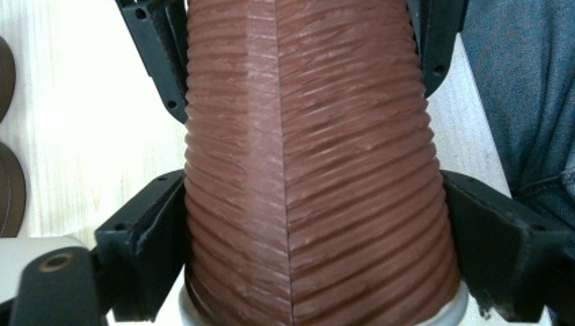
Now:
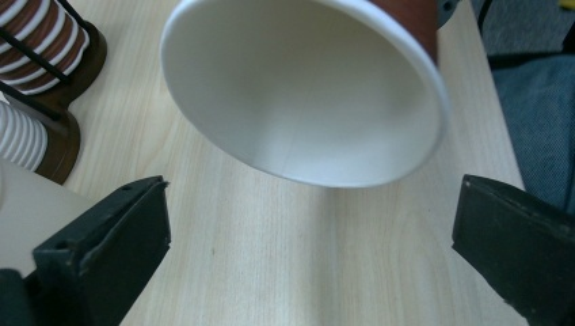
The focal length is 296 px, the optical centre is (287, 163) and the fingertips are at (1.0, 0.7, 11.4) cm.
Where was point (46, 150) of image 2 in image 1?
out of view
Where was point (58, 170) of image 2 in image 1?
[8, 220]
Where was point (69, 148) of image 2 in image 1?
[12, 185]
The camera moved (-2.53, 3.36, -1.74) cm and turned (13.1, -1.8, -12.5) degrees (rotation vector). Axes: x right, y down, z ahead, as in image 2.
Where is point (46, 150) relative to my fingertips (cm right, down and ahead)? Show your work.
Match in image 1: out of view, so can't triangulate
Depth by eye ~ 23.8 cm
Right of the camera ~ -19.6 cm
Down from the camera ~ -1.1 cm
Offset = (right, down, depth) - fingertips = (-19.6, -1.1, 23.8) - (1.0, 0.7, 11.4) = (-20.6, -1.8, 12.4) cm
Between the fingers? no
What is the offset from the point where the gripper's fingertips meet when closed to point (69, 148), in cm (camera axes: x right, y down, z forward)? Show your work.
Match in image 1: (12, 185)
Lens distortion: small
With the camera's turn undone = (12, 185) rotated by (-13.1, 1.8, 12.5) degrees = (18, 193)
Parallax in x = 18 - 69 = -51 px
Pixels from centre = 18 - 287 = -269 px
Depth = (focal length * move right - pixels from centre * move ahead) / parallax = (296 * (-2.53) - (-269) * (-1.74)) / (-51) = (-748.88 - 468.06) / (-51) = -1216.94 / (-51) = 23.9 cm
Right of the camera ~ -17.8 cm
Down from the camera ~ -1.2 cm
Offset = (right, down, depth) - fingertips = (-17.8, -1.2, 23.9) - (1.0, 0.7, 11.4) = (-18.8, -1.9, 12.5) cm
Between the fingers? no
